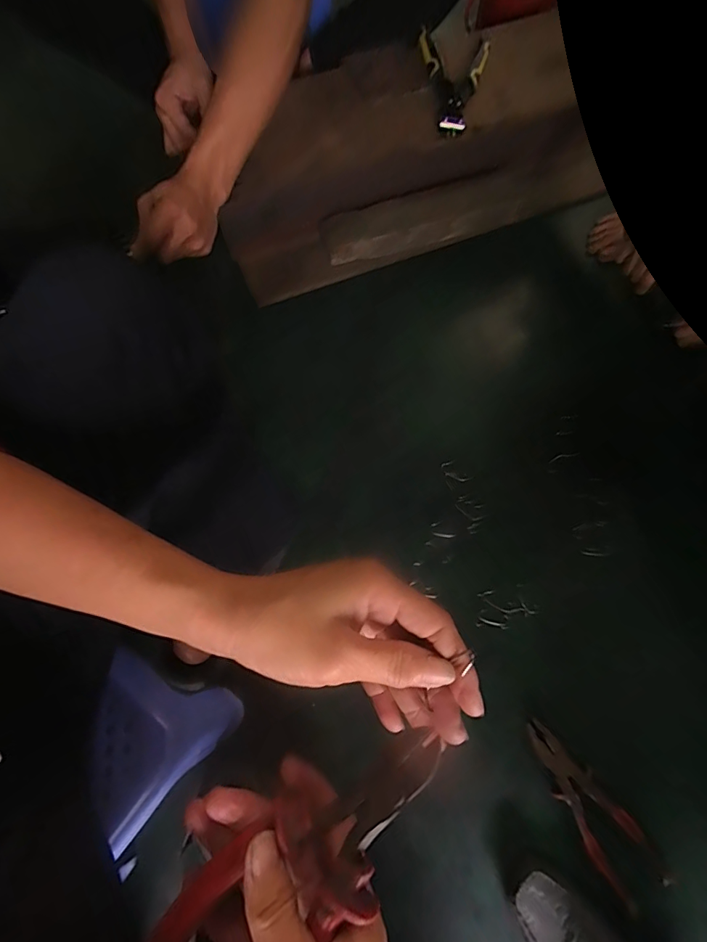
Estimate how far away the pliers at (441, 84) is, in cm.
62.3
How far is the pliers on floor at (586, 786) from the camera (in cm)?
49.8
